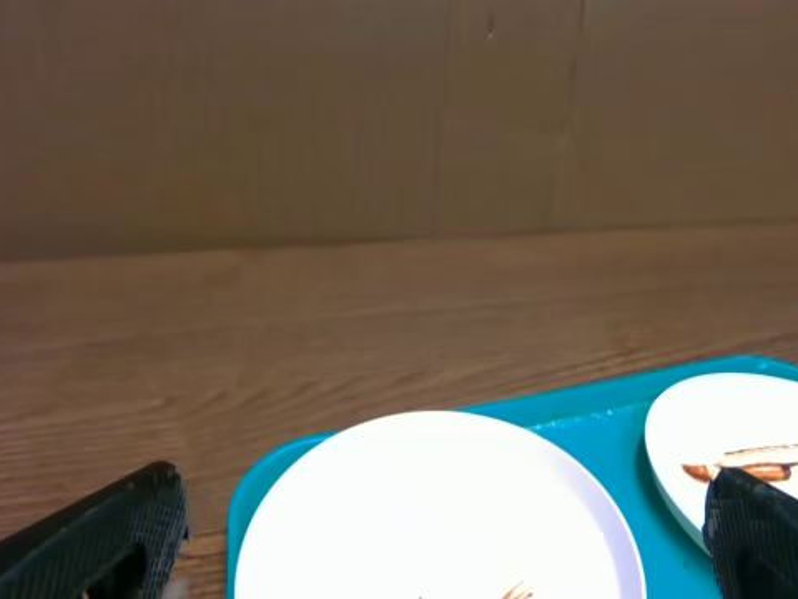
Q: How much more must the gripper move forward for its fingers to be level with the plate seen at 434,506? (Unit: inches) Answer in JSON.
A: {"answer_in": 5.7}
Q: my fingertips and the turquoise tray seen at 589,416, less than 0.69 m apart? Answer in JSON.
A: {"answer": true}
